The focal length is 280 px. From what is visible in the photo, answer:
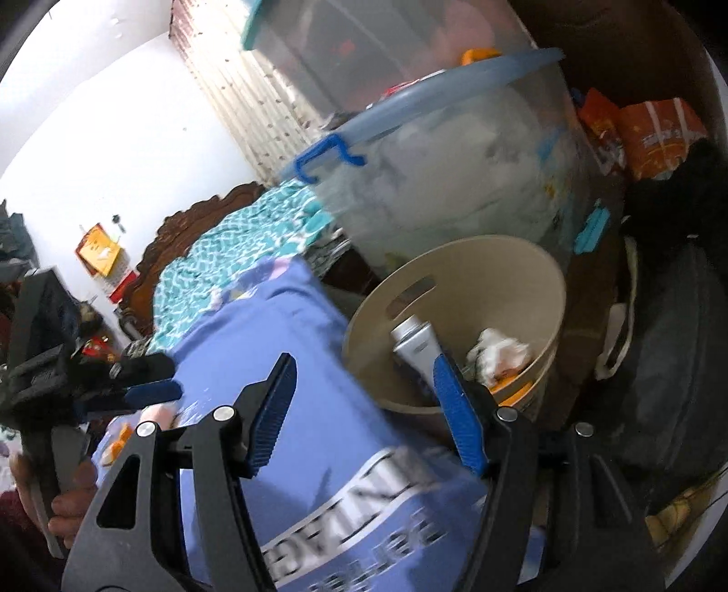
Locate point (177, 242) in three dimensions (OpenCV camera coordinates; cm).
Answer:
(-159.1, -44.4, 200.1)

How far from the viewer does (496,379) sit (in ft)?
0.99

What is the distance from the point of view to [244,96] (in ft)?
5.02

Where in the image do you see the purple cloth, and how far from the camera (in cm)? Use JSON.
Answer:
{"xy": [322, 395], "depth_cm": 21.0}

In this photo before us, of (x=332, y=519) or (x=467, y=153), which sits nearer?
(x=332, y=519)

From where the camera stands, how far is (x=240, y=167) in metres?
2.24

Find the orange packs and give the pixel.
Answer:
(655, 137)

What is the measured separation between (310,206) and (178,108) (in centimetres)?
234.0

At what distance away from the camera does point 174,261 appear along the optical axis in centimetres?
193.6

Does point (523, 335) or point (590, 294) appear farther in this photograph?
point (590, 294)

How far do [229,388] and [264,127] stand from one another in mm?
1952

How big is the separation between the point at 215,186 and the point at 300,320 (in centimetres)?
242.9

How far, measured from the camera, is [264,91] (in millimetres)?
1347

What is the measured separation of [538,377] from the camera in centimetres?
17.3

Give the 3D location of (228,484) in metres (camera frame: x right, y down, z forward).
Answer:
(-0.031, 0.043, 0.048)

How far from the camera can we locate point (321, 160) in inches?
14.43

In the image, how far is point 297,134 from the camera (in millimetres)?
1473

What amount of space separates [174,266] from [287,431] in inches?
88.49

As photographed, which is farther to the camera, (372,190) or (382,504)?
(372,190)
